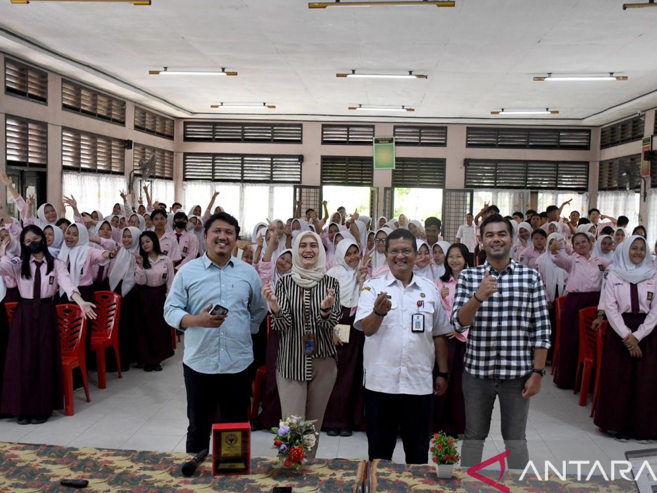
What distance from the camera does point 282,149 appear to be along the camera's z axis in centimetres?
1774

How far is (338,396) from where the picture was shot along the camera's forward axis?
4892 millimetres

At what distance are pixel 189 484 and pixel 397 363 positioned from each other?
1163 mm

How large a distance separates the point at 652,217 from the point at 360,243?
7159 mm

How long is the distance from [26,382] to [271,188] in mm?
13121

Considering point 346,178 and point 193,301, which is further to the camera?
point 346,178

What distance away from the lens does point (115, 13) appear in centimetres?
796

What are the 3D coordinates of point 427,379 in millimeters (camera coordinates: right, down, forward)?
(484, 652, 3021)

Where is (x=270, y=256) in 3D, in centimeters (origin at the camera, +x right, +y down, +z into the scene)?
(-58, 10, 624)

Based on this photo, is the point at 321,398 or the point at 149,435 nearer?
the point at 321,398

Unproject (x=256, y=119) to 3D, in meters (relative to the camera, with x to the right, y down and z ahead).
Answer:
(-2.04, -3.60, 17.60)

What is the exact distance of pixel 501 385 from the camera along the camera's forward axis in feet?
10.2

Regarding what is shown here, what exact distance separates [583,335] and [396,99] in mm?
9239

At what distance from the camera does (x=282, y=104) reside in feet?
49.9

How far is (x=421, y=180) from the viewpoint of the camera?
17.4 meters

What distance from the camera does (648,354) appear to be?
469 cm

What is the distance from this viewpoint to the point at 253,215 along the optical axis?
1772 centimetres

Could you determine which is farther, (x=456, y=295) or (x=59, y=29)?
(x=59, y=29)

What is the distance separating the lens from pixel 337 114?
16814mm

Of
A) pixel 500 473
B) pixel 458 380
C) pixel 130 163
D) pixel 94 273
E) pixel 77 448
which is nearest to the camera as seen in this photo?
pixel 500 473

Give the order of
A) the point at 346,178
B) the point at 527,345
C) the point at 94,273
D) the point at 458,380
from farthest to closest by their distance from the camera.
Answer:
the point at 346,178 > the point at 94,273 > the point at 458,380 > the point at 527,345

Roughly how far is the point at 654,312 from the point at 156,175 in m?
13.9

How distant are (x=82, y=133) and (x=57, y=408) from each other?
872 centimetres
